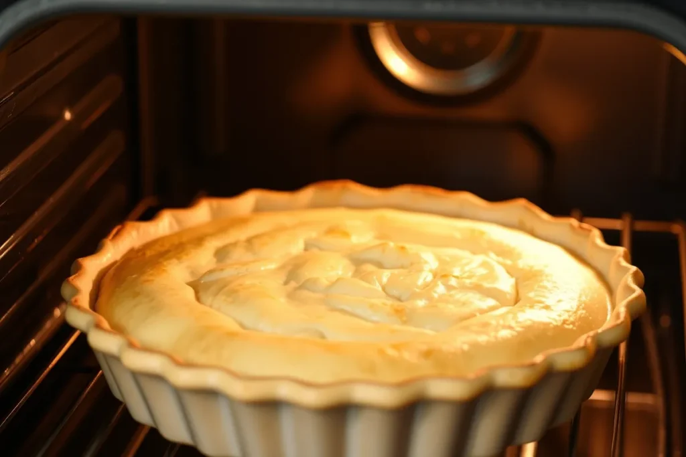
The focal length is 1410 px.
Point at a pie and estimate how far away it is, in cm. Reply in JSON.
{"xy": [358, 290], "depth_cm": 65.1}
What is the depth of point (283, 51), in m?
0.830
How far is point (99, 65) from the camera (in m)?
0.749
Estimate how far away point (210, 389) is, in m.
0.568
